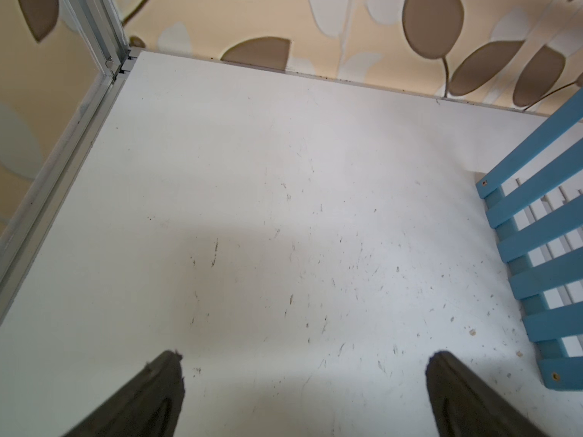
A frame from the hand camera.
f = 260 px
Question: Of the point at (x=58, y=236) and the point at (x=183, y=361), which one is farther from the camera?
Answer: The point at (x=58, y=236).

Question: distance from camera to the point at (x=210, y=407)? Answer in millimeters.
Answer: I'd say 179mm.

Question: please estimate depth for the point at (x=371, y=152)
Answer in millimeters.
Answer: The depth is 312mm.

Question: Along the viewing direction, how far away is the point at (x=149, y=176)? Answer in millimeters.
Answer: 260mm from the camera.

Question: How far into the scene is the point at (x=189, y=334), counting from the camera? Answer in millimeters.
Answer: Its depth is about 199mm.

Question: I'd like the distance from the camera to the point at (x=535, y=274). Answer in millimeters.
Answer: Its depth is about 225mm.

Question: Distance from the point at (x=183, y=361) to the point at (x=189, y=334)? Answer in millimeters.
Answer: I'd say 17mm.

